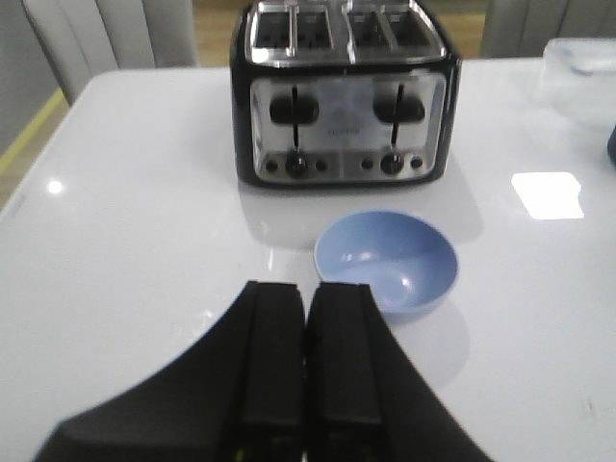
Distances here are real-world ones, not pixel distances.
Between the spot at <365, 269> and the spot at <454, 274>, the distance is 10.1 cm.
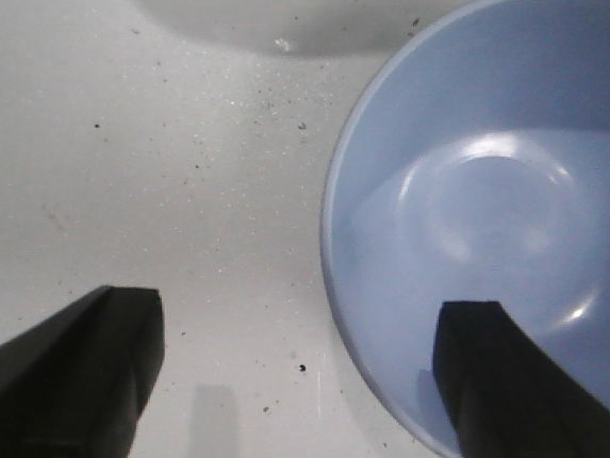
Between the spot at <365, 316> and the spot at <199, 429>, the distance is 8.1 cm.
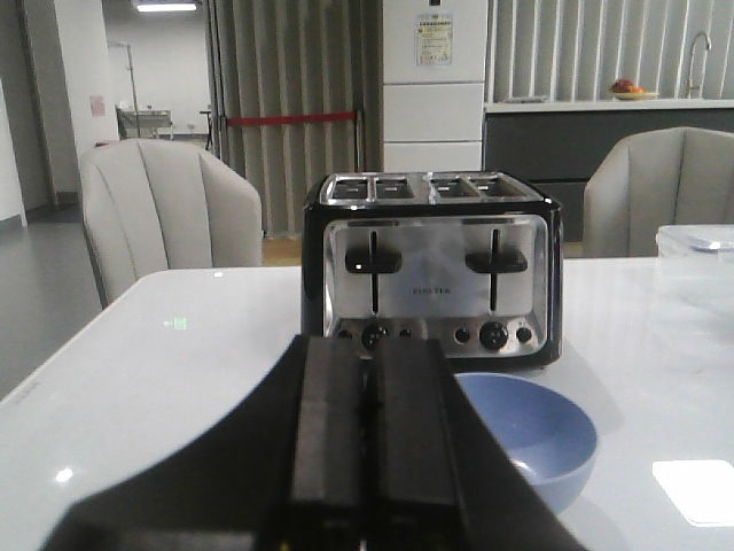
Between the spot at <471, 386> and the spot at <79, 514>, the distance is 41.7 cm.
